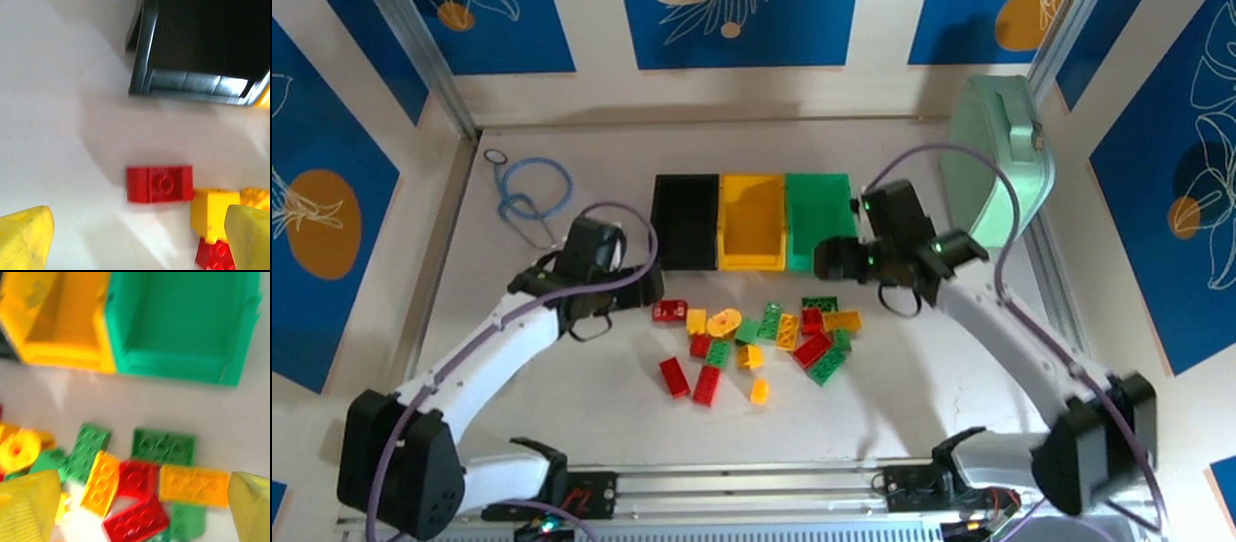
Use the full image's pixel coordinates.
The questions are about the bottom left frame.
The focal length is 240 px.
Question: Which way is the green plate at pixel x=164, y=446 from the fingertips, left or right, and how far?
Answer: right 2.0 cm

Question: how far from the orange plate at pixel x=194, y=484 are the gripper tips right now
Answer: 14.8 cm

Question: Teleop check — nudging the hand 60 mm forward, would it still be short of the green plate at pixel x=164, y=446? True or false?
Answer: true

